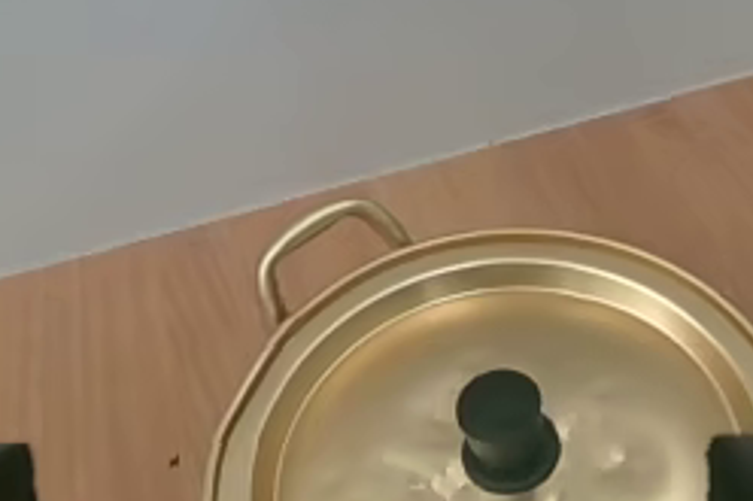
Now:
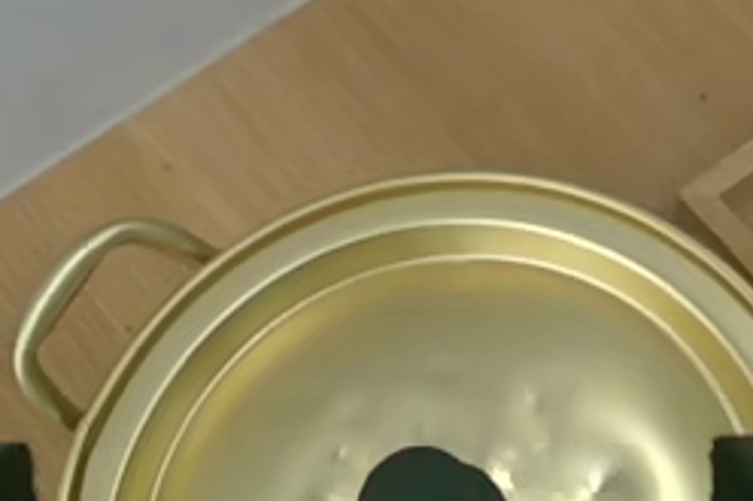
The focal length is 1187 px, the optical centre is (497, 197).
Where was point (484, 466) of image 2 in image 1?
[552, 419]
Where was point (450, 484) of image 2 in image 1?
[520, 410]
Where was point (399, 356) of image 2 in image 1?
[516, 342]
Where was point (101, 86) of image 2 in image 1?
[364, 147]
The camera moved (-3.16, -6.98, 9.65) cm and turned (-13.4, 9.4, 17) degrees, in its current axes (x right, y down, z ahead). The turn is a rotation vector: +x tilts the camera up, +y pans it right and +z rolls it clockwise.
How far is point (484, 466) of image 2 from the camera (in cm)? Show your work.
In image 1: (552, 419)
Lens distortion: small
With the camera's turn undone = (552, 419) rotated by (13.4, -9.4, -17) degrees = (380, 146)
Disparity in y = 146 − 466 = -320 px
Pixels from centre = 146 − 197 = -51 px
Depth = (focal length × move down − pixels from centre × move ahead) ÷ disparity = (1187 × (-6.98) − (-51) × 9.65) ÷ (-320) = (-8285.26 − (-492.15)) ÷ (-320) = -7793.11 ÷ (-320) = 24.4 cm
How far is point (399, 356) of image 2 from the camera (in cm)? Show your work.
In image 1: (516, 342)
Lens distortion: small
With the camera's turn undone = (516, 342) rotated by (13.4, -9.4, -17) degrees = (323, 84)
Disparity in y = 84 − 356 = -272 px
Pixels from centre = 84 − 197 = -113 px
Depth = (focal length × move down − pixels from centre × move ahead) ÷ disparity = (1187 × (-6.98) − (-113) × 9.65) ÷ (-272) = (-8285.26 − (-1090.45)) ÷ (-272) = -7194.81 ÷ (-272) = 26.5 cm
